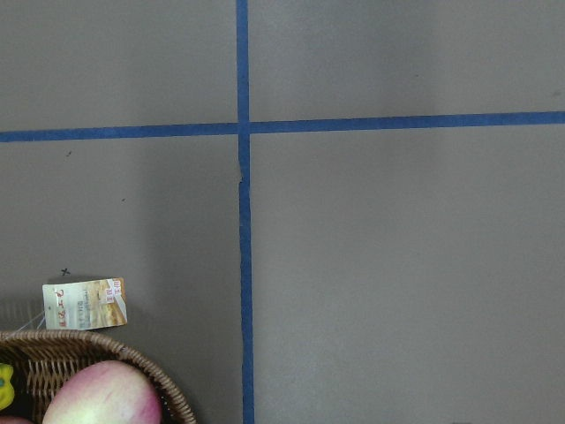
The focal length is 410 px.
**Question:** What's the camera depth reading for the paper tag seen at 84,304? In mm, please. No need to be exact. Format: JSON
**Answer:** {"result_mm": 359}

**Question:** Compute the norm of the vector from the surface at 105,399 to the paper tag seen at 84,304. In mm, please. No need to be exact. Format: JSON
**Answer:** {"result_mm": 98}

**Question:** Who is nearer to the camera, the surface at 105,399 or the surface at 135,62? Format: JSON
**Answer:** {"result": "surface at 105,399"}

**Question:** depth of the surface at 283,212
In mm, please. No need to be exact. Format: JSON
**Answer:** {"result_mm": 353}

